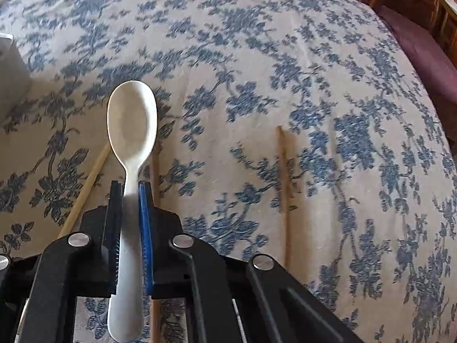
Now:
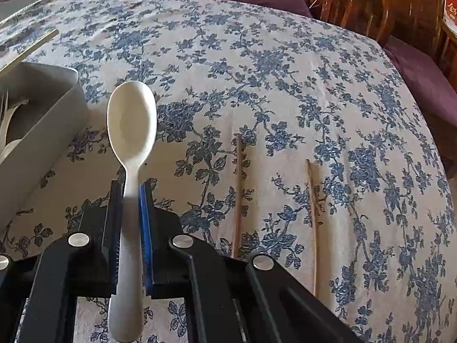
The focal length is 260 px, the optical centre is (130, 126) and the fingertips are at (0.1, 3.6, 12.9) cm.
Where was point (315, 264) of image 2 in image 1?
[283, 262]
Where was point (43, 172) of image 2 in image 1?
out of view
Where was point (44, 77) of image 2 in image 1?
out of view
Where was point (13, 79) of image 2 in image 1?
out of view
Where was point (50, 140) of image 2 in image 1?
out of view
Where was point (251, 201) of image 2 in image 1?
[200, 177]
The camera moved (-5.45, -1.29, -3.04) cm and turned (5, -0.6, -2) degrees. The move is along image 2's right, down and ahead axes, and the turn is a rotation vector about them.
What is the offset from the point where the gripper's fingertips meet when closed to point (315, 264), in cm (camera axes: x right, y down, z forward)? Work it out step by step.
Same point in image 1: (283, 262)
Lens distortion: too large to triangulate
Estimated depth: about 14.3 cm
Right of the camera: about 14.6 cm
Down from the camera: about 10.8 cm
Offset = (right, down, depth) - fingertips = (14.6, 10.8, 14.3) - (0.1, 3.6, 12.9) = (14.5, 7.2, 1.4) cm
Between the fingers? no
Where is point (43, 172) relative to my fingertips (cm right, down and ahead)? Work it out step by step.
Same point in image 1: out of view, so can't triangulate
Estimated depth: about 23.5 cm
Right of the camera: about -8.3 cm
Down from the camera: about 4.3 cm
Offset = (right, down, depth) - fingertips = (-8.3, 4.3, 23.5) - (0.1, 3.6, 12.9) = (-8.4, 0.7, 10.6) cm
Between the fingers? no
